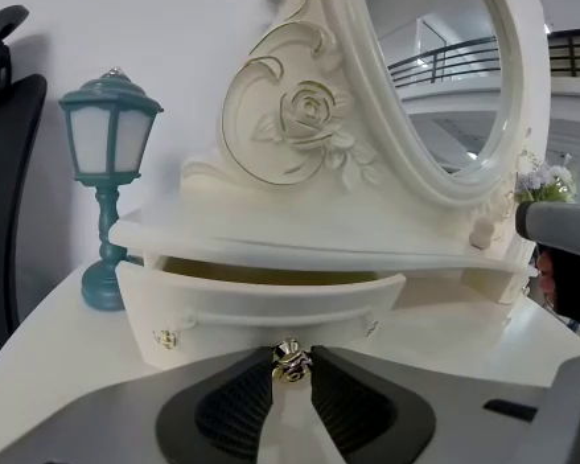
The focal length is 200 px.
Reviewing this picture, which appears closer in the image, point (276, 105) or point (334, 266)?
point (334, 266)

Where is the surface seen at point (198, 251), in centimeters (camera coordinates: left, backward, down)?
(4.3, -8.9, 0.9)

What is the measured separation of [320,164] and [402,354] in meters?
0.22

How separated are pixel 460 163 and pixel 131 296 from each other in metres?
0.55

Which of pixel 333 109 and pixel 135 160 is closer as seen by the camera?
pixel 135 160

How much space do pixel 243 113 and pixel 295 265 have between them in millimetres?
167

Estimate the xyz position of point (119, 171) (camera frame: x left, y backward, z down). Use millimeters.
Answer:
(124, -117, -47)

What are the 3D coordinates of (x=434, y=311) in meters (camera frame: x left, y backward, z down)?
(-0.209, -0.236, 0.112)

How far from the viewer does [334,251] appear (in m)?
0.10

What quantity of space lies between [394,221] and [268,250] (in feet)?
0.82

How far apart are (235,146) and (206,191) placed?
0.06 metres

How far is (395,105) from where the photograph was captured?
0.667 feet

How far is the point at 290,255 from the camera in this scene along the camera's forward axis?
0.10 metres

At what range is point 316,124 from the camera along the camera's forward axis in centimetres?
18.6

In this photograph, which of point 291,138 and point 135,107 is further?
point 291,138

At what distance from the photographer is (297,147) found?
0.669 ft

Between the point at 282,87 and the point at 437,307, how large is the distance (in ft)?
1.17

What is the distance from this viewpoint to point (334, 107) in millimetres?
199

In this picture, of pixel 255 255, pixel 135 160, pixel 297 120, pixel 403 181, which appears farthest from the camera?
pixel 403 181

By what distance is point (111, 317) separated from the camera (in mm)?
124

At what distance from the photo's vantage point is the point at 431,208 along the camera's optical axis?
287 millimetres

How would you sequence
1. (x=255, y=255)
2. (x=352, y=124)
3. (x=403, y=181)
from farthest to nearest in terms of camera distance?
(x=403, y=181) > (x=352, y=124) > (x=255, y=255)

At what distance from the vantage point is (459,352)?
163 mm
